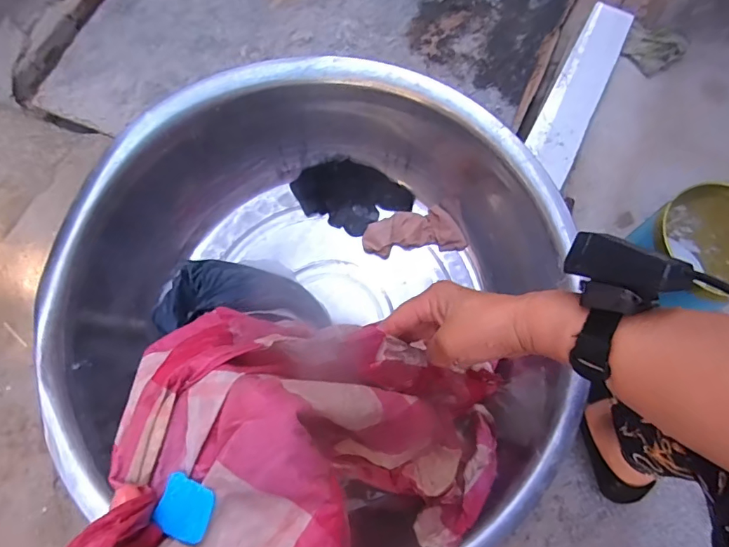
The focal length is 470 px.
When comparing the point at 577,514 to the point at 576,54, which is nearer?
the point at 577,514

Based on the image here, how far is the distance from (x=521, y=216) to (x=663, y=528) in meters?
0.486

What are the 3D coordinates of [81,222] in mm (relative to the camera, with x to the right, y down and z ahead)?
(-355, -62, 621)

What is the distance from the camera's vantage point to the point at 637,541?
0.625 m

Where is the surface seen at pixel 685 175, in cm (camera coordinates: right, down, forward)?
(55.0, -16.6, 79.1)

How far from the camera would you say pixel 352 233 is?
76.0 centimetres

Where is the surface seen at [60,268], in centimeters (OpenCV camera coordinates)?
(-37.3, -0.3, 60.4)

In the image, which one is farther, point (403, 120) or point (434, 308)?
point (403, 120)

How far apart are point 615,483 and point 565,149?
1.690ft

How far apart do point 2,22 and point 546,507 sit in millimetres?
1274

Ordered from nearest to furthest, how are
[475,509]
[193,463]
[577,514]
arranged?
[193,463] → [475,509] → [577,514]

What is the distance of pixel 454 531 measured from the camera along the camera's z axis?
0.494 m

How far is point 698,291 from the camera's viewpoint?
53.6cm

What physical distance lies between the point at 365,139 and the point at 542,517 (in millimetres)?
613

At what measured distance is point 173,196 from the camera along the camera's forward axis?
707mm

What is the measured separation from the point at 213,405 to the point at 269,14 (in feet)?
3.105

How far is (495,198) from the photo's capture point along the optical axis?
2.173 ft

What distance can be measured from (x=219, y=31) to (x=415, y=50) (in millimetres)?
385

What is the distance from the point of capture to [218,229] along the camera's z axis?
76.5 centimetres

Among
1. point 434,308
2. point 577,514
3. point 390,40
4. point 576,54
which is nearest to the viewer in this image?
point 434,308

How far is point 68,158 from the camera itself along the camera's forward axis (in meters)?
0.850

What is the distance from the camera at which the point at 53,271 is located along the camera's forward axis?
1.976 feet

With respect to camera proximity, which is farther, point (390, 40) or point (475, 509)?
point (390, 40)
